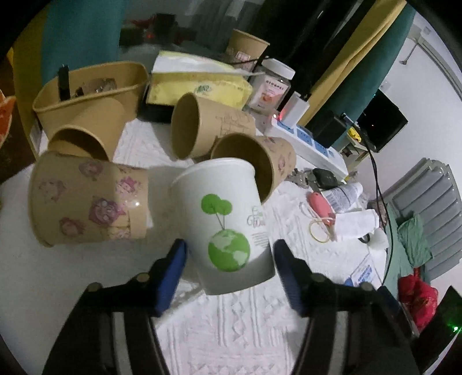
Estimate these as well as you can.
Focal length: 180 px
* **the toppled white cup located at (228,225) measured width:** 5.4 cm
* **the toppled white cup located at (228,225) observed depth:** 9.8 cm
